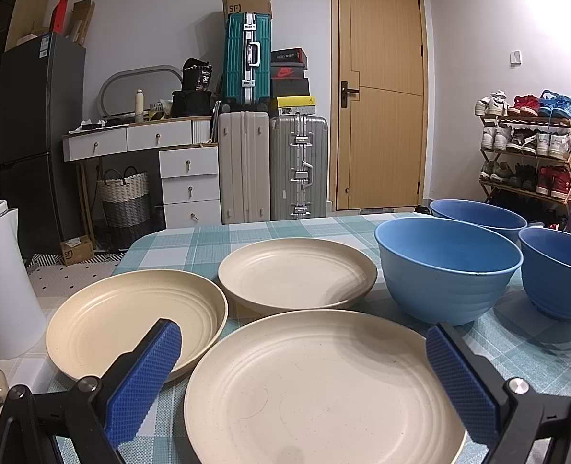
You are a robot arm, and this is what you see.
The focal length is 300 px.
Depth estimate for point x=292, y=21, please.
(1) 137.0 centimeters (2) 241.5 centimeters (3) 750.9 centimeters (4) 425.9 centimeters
(2) 241.5 centimeters
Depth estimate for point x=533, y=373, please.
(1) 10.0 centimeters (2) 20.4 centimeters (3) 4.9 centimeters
(2) 20.4 centimeters
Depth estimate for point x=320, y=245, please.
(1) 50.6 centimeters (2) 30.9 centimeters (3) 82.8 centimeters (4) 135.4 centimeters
(1) 50.6 centimeters
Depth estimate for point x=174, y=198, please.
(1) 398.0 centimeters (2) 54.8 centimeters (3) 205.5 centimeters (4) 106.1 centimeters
(3) 205.5 centimeters
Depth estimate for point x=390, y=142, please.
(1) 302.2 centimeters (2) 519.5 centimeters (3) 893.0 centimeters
(1) 302.2 centimeters
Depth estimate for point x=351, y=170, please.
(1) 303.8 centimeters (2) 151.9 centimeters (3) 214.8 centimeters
(1) 303.8 centimeters
